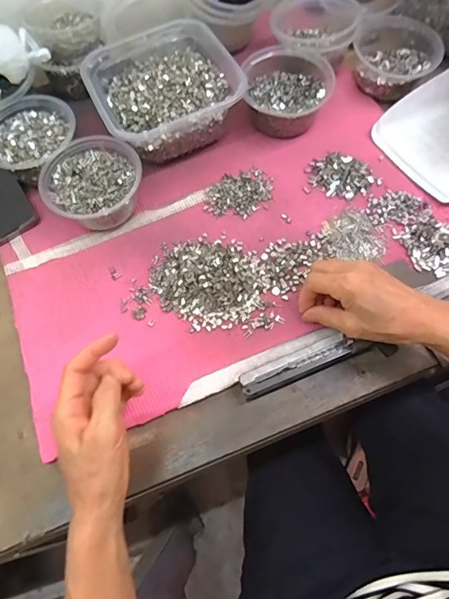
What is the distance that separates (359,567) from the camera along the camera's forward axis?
0.503 metres

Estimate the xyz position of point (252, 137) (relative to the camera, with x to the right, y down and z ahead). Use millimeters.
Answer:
(37, -215, 549)

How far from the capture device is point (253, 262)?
1.533 feet

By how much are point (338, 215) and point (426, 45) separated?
0.936ft

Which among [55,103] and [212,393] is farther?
[55,103]

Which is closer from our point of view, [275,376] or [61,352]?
[275,376]

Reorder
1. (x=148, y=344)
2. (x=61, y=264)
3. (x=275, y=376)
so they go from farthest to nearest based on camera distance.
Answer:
(x=61, y=264) > (x=148, y=344) > (x=275, y=376)

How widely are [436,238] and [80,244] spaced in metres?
0.412

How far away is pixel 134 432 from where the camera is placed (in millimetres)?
415

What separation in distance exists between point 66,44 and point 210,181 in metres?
0.262

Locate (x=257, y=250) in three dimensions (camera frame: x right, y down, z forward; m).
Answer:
(0.039, -0.056, 0.477)

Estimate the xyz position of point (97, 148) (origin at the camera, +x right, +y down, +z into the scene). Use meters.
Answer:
(-0.152, -0.180, 0.494)

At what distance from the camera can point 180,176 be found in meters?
0.534

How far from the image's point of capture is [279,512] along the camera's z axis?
0.547m

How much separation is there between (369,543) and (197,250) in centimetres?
42.3

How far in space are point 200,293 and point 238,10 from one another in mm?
385

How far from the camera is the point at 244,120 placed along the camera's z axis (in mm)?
554

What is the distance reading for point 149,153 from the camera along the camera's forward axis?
1.684 ft

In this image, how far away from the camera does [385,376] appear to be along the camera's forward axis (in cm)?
42.2

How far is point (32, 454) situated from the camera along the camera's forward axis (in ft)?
1.357

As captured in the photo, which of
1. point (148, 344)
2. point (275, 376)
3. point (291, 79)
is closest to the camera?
point (275, 376)

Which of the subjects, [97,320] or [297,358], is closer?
[297,358]

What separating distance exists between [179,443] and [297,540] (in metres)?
0.241
